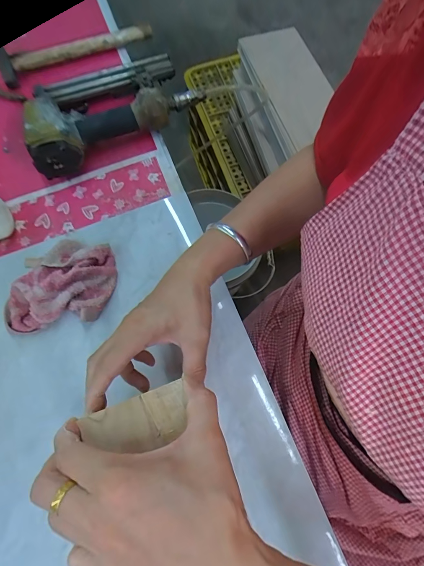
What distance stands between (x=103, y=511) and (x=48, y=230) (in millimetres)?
371

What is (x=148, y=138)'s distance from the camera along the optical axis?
45.8 cm

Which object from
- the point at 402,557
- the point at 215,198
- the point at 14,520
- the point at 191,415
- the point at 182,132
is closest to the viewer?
the point at 191,415

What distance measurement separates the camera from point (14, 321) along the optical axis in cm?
37.2

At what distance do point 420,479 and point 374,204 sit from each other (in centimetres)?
16.5

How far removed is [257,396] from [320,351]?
158 mm

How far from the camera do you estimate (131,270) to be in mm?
403

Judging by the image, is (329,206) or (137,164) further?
(137,164)

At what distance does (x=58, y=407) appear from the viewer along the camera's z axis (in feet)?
1.22

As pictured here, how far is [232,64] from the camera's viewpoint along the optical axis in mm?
1023

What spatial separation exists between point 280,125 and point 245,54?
0.18 meters

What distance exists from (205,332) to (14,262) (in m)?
0.29

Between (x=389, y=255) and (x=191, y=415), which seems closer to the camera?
(x=389, y=255)

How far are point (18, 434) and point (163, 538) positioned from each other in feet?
0.88

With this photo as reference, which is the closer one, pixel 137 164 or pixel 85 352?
pixel 85 352

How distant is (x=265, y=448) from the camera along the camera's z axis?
354 mm

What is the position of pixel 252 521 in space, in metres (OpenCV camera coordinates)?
(0.042, 0.250, 0.331)

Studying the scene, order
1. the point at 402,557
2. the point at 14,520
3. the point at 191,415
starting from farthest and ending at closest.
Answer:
the point at 402,557, the point at 14,520, the point at 191,415

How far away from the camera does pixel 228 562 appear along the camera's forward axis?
0.547 feet

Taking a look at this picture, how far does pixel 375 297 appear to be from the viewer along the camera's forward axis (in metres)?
0.19

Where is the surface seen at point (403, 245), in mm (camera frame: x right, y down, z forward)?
(109, -21, 179)

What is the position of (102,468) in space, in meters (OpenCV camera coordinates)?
(-0.066, 0.113, 0.192)

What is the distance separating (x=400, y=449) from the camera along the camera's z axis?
0.19 m
